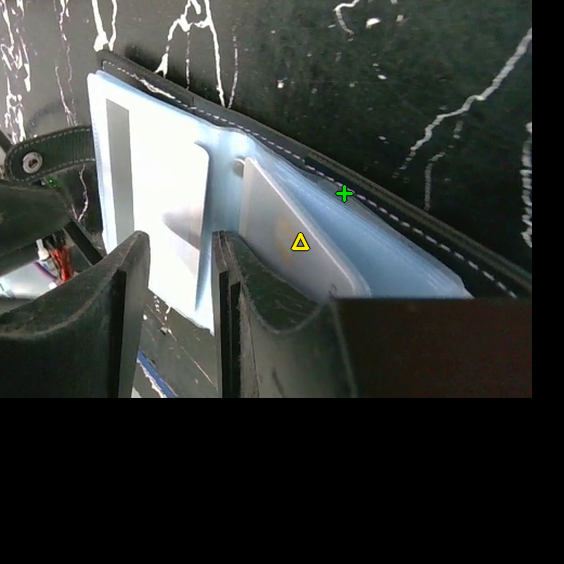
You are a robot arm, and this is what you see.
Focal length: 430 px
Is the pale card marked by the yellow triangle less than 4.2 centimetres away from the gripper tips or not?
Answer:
no
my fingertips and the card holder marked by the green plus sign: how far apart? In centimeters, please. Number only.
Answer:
6.4
